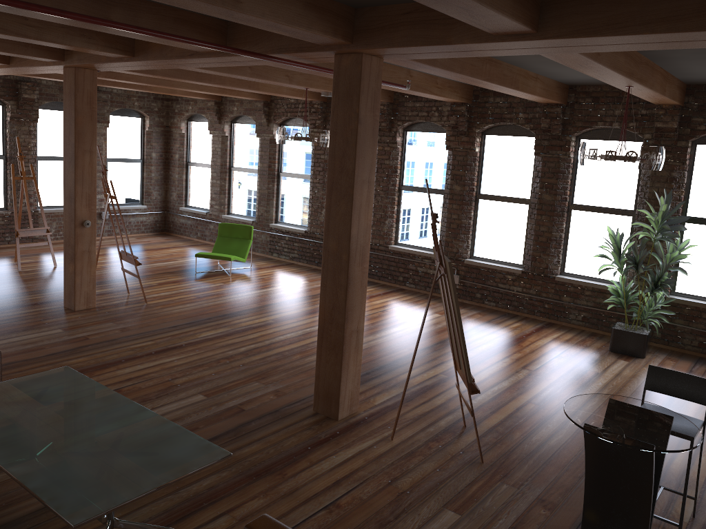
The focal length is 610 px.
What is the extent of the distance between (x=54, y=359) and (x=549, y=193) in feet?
22.0

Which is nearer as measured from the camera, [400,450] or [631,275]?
[400,450]

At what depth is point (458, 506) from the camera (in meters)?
4.11

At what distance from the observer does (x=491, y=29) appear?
3.79 meters

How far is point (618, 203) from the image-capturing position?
27.7 feet

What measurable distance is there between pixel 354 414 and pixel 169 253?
7.73m

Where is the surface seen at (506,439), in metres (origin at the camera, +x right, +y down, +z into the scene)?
(1.29, 1.71, 5.13)

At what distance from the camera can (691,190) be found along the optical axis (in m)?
7.88

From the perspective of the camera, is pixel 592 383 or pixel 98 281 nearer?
pixel 592 383

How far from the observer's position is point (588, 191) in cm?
867

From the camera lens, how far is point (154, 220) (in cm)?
1427

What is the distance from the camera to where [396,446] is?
4.88m

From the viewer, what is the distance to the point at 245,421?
202 inches

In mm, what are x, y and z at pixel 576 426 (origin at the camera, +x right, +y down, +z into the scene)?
(1997, 1706, 5468)

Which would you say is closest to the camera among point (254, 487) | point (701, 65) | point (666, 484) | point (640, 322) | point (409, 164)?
point (254, 487)

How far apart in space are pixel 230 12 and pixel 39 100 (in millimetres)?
9676

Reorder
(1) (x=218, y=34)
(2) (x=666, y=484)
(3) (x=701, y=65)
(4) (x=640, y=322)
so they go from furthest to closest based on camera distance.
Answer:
(4) (x=640, y=322), (3) (x=701, y=65), (1) (x=218, y=34), (2) (x=666, y=484)

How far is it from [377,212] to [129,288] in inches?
168

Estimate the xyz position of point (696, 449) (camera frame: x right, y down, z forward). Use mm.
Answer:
(2918, 1811, 5185)

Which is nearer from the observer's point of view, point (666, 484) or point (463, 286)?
point (666, 484)

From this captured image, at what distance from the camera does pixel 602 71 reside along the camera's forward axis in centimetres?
525

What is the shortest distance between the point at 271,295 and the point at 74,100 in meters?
3.86

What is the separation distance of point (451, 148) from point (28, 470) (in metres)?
7.77
